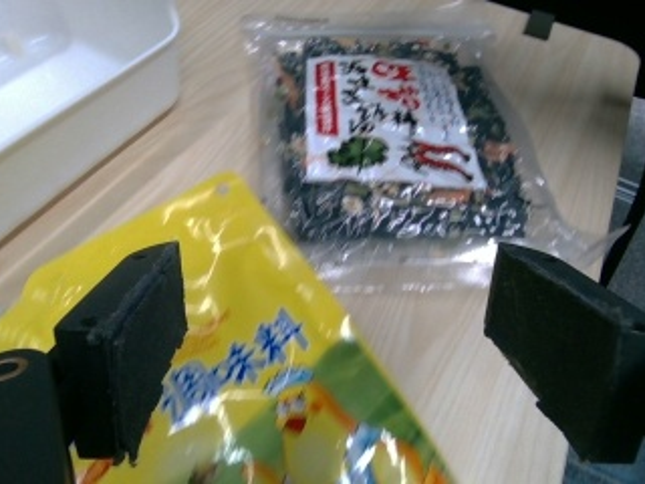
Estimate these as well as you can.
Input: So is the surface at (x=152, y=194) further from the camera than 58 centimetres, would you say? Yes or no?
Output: no
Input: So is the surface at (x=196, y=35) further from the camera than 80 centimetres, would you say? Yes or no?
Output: no
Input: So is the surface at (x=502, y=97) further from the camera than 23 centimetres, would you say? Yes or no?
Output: yes
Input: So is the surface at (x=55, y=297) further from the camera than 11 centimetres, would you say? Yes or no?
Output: yes
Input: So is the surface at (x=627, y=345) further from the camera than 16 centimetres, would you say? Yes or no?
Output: no
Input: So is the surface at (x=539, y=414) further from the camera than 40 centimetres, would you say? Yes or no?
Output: no
